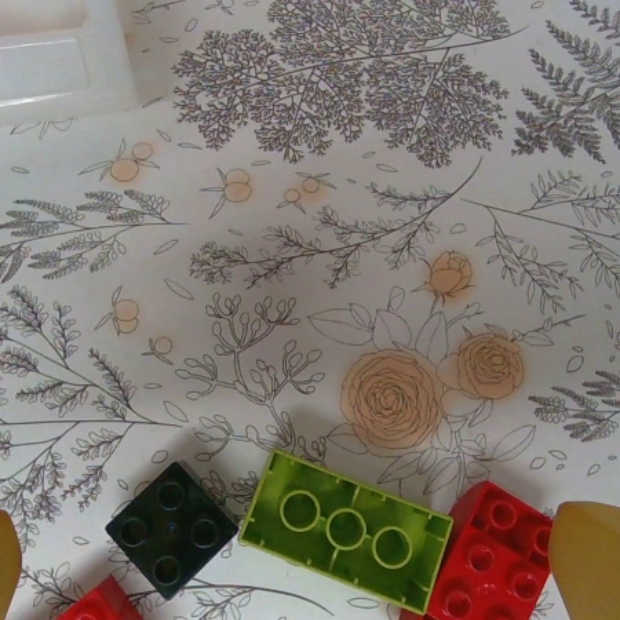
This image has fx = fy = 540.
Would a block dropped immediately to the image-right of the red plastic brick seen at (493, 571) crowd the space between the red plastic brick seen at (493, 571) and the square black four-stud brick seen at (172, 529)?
no
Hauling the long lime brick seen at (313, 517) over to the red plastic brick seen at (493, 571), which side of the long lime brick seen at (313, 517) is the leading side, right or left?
right
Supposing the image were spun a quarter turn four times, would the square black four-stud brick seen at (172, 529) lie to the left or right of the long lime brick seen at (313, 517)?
left
